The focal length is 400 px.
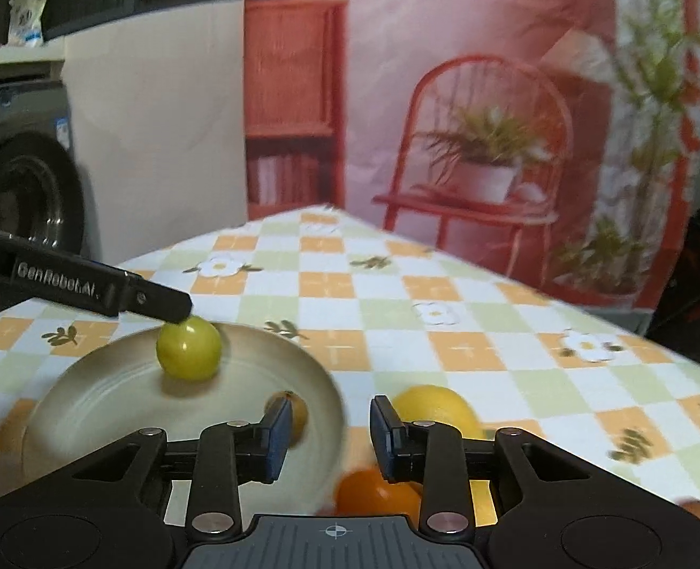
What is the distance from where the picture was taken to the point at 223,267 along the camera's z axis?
1.423ft

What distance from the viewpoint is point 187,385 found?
0.255m

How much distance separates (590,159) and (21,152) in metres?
1.436

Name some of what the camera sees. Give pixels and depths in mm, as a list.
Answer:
- plate (98, 393): 231 mm

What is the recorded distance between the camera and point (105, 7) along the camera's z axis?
927 millimetres

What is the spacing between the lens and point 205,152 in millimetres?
1085

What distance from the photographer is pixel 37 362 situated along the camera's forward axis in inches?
10.30

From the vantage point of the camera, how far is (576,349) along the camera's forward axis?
0.333m

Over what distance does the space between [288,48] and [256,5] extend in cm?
12.5

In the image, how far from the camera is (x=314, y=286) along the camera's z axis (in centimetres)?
40.7

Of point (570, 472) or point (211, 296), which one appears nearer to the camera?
point (570, 472)

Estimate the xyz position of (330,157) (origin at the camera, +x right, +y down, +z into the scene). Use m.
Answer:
(-0.040, -0.269, 0.818)

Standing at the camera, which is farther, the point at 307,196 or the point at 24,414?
the point at 307,196

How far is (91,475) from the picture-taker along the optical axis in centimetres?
6.3

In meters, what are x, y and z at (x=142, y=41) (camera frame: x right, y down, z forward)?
(-0.608, -0.747, 0.918)

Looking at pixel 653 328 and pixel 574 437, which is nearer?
pixel 574 437

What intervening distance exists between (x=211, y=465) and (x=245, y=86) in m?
0.823

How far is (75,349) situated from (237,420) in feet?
0.581
